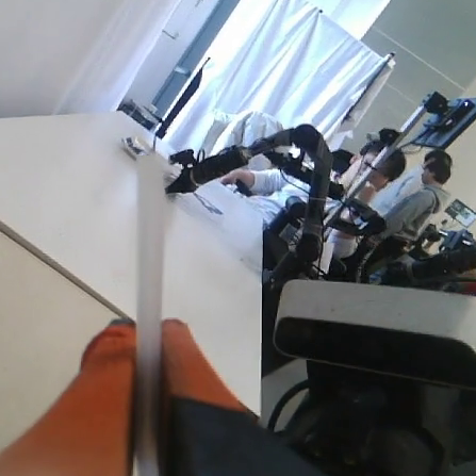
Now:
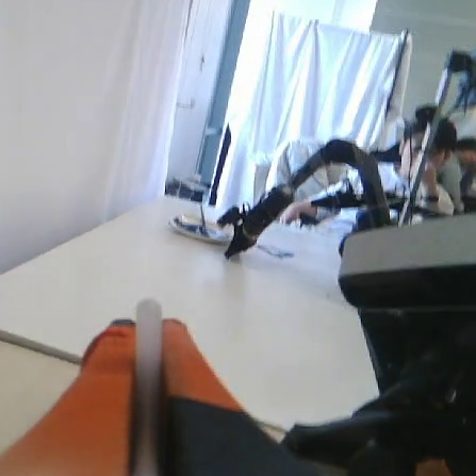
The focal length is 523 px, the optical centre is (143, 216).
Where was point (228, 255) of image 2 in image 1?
[167, 191]
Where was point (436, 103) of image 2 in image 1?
[400, 131]
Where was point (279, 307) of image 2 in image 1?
[196, 255]
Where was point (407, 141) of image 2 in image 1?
[363, 154]
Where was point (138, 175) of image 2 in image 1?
[107, 82]
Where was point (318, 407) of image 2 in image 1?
[208, 349]
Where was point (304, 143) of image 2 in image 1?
[265, 117]
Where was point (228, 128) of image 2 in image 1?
[199, 75]
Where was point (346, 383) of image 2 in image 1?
[235, 339]
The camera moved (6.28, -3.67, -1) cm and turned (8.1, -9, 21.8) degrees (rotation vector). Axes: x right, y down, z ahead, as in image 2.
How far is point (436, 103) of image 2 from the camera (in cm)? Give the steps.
In image 1: (400, 131)
Lens distortion: small
With the camera's turn undone = (400, 131) rotated by (-8.1, 9, -21.8) degrees = (460, 89)
Shift in x = 460 - 436 = 24 px
Pixels from centre = 460 - 143 = 317 px
Depth = (focal length * move right - pixels from centre * move ahead) / shift = (523 * 6.28 - 317 * (-1)) / 24 = (3284.44 - (-317)) / 24 = 3601.44 / 24 = 150.1 cm
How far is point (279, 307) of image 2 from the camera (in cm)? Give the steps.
In image 1: (196, 255)
Lens distortion: small
With the camera's turn undone = (196, 255) rotated by (-8.1, 9, -21.8) degrees = (307, 292)
Shift in x = 307 - 279 = 28 px
Pixels from centre = 307 - 143 = 164 px
Depth = (focal length * move right - pixels from centre * move ahead) / shift = (523 * 6.28 - 164 * (-1)) / 28 = (3284.44 - (-164)) / 28 = 3448.44 / 28 = 123.2 cm
